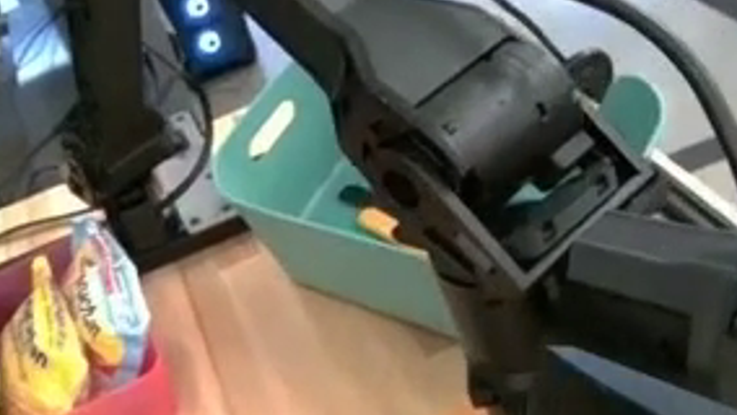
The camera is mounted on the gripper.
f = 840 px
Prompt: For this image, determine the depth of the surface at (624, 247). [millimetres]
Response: 320mm.

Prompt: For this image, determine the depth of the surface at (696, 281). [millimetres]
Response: 302mm.

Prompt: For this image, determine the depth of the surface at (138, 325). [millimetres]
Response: 575mm.

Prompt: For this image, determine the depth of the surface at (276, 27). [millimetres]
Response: 357mm.

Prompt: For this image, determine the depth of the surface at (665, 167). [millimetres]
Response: 690mm.

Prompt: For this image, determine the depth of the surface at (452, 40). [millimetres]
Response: 344mm.

